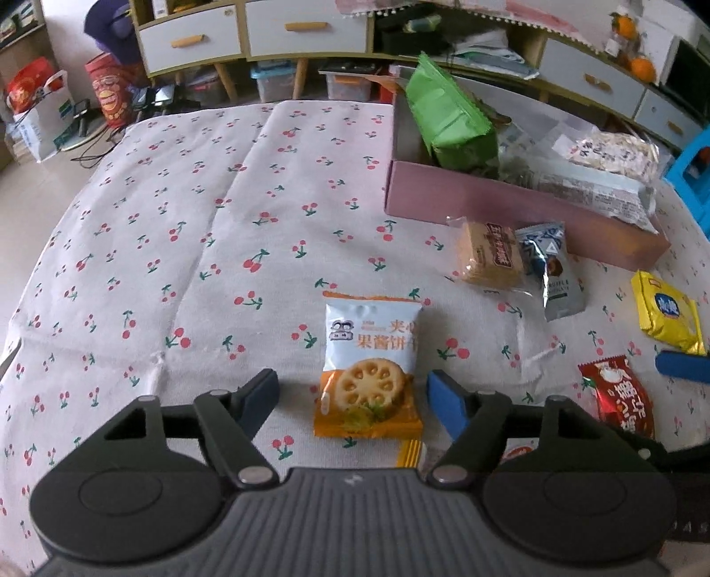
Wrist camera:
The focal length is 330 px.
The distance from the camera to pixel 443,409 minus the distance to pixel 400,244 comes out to -7.8 cm.
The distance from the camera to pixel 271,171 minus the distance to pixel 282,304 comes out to 6.4 cm.
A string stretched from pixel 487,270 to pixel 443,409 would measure 8.7 cm.
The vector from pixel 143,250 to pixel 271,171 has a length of 11.5 cm.
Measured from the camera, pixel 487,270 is 17.3 cm away.
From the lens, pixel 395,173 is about 18.4 cm away.
